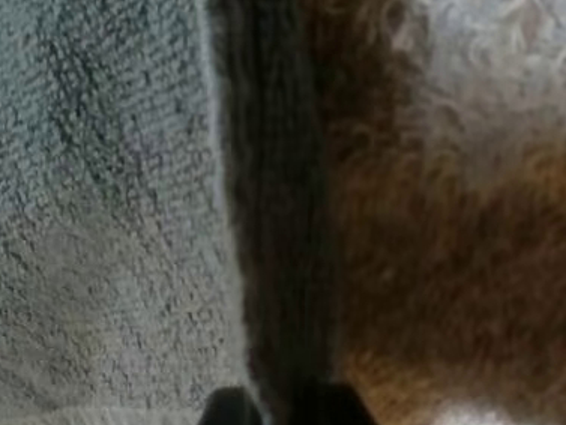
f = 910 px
Need depth of the spot at [367, 125] from the camera.
Options: 75 mm | 126 mm
126 mm
Need depth of the spot at [92, 325] from the camera.
Options: 375 mm | 185 mm
185 mm
Need depth of the spot at [237, 214] from the camera.
Options: 72 mm | 133 mm
133 mm
Need depth of the spot at [36, 412] from the camera.
Options: 221 mm | 809 mm | 341 mm | 525 mm
221 mm
Need depth of the spot at [36, 260] from the camera.
Options: 185 mm | 132 mm
185 mm
